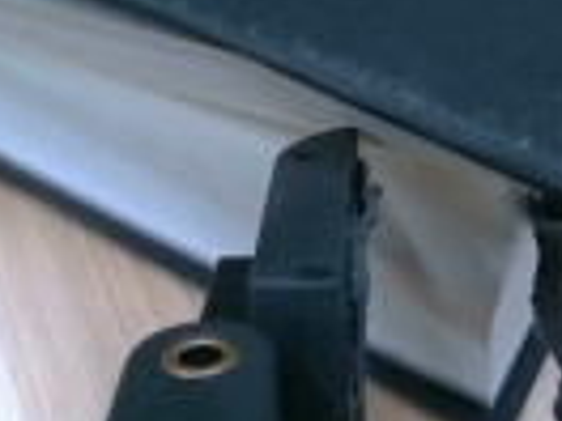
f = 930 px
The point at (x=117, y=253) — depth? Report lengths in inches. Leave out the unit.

5.9

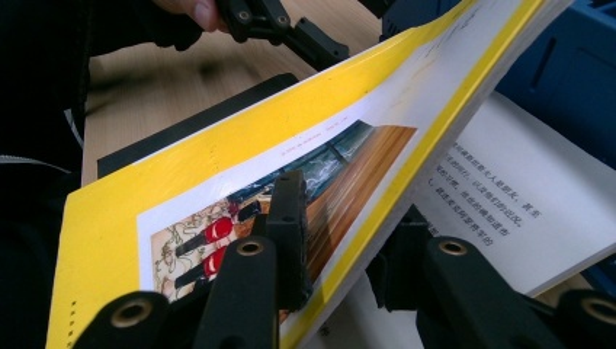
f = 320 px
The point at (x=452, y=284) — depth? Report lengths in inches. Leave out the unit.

2.3

